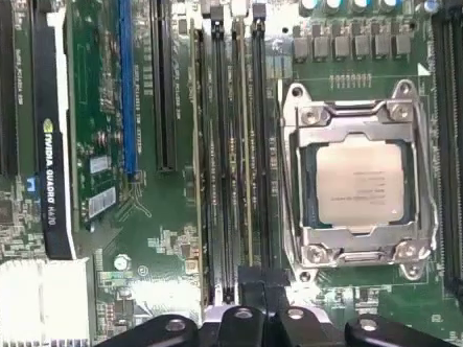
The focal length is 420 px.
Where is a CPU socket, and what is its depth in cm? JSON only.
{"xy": [357, 197], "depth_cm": 20.4}
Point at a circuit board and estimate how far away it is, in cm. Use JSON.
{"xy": [179, 74], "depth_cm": 21.1}
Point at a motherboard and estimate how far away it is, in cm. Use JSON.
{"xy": [264, 73], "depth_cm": 20.9}
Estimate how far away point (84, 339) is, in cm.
20.5
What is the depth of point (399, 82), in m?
0.211
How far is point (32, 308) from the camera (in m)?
0.200
